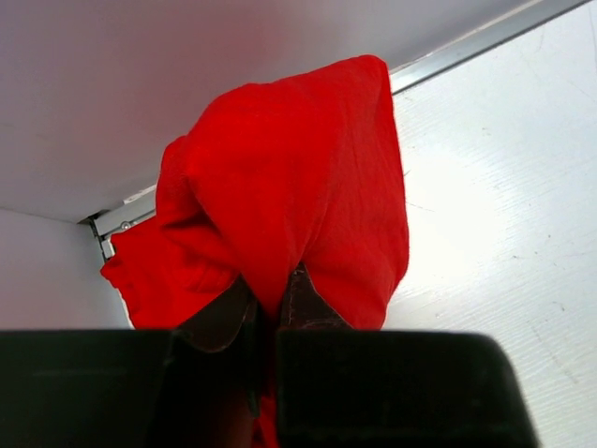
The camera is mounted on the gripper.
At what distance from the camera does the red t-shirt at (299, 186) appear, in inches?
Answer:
4.7in.
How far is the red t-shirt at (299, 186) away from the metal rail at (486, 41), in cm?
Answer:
37.9cm.
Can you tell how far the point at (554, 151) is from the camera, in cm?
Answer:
36.0cm.
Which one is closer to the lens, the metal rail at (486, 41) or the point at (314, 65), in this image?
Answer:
The point at (314, 65).
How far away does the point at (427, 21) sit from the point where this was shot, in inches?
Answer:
13.2in.
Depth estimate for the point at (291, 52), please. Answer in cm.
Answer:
29.0cm.
